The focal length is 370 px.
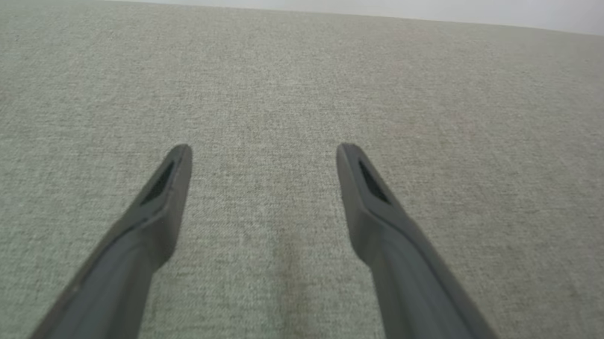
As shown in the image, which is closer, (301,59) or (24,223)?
(24,223)

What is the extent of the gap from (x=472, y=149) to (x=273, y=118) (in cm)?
11.3

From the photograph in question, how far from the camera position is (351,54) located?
281mm

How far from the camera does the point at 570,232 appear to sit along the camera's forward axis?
19.0cm

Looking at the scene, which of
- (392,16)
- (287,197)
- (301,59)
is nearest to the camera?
(287,197)

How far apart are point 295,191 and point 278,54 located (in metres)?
0.132

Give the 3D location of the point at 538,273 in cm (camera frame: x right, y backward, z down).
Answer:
(10.0, -17.3, 4.4)

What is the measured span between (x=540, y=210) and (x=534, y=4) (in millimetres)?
544

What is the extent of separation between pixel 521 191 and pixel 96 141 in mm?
219

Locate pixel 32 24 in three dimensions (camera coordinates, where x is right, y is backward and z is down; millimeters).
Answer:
(-224, -265, -119)

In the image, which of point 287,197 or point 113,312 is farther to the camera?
point 287,197

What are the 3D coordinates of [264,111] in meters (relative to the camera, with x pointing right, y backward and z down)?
(-0.022, -0.212, -0.034)

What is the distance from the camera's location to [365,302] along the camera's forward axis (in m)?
0.151

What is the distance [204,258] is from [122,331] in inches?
3.26

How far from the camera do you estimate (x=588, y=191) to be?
0.210 metres

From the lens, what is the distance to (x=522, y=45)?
365 mm

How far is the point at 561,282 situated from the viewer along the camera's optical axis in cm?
17.2

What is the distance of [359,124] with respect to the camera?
0.713 feet

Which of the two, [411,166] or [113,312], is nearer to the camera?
[113,312]

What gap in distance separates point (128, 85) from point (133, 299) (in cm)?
17.9

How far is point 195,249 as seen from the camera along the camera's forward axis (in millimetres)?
150

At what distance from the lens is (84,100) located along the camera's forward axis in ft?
0.646

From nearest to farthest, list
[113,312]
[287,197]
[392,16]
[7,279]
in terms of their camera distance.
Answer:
[113,312], [7,279], [287,197], [392,16]
